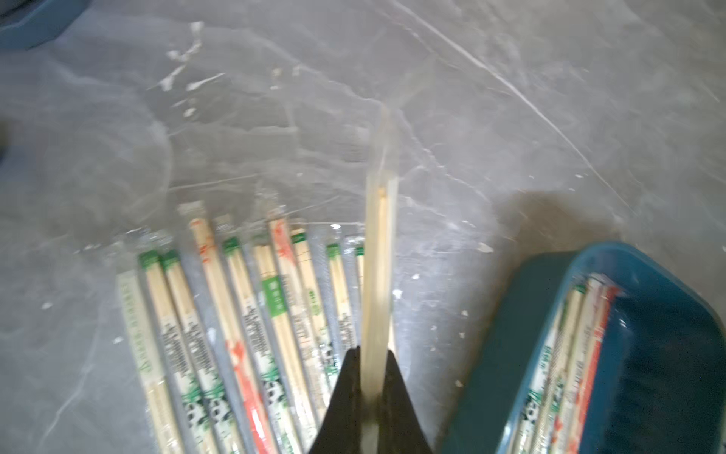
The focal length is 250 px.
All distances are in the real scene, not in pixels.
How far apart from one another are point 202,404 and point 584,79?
1.476 feet

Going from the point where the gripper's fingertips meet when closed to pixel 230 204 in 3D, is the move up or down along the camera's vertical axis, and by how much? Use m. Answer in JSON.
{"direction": "up", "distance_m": 0.063}

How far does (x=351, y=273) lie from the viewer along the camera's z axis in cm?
20.9

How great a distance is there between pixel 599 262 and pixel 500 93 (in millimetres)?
168

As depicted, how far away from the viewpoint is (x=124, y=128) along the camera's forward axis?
0.189 metres

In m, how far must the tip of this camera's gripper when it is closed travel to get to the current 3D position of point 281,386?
0.129

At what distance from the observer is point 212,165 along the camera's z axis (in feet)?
0.649

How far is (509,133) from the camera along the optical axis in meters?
0.250

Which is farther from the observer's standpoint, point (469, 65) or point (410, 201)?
point (469, 65)

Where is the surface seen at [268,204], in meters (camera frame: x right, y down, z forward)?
(-0.077, -0.013, 0.203)

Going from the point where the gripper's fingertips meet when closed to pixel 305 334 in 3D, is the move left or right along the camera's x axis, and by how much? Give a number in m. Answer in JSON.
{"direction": "left", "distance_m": 0.045}

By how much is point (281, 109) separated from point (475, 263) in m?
0.211

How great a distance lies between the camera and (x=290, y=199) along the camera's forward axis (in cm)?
20.6

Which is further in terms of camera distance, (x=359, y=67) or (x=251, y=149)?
(x=359, y=67)

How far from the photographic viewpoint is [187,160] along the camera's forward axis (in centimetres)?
19.5

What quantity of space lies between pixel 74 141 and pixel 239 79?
0.123m

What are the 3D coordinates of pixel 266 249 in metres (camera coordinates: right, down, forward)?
(-0.076, 0.020, 0.197)

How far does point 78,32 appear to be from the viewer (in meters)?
0.190

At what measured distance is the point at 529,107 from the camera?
0.257m

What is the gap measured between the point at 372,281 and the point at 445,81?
23.0 cm

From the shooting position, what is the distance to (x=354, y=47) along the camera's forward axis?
0.229 metres

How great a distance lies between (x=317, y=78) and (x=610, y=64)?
0.327m

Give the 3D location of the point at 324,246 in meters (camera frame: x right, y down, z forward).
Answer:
(-0.032, 0.020, 0.208)

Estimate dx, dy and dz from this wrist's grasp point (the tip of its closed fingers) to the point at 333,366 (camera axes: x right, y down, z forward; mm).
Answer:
(-24, 55, 101)

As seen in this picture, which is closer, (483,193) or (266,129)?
(266,129)
